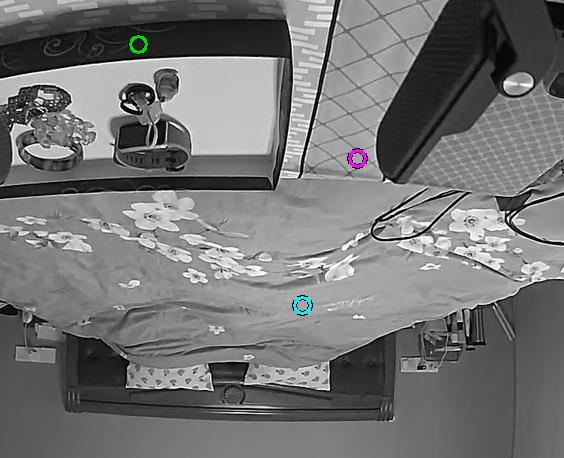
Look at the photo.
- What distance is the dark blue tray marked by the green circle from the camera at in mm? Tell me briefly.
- About 248 millimeters.
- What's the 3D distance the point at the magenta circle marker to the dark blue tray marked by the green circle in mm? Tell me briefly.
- ~239 millimeters
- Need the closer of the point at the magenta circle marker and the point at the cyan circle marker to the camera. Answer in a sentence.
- It's the point at the magenta circle marker.
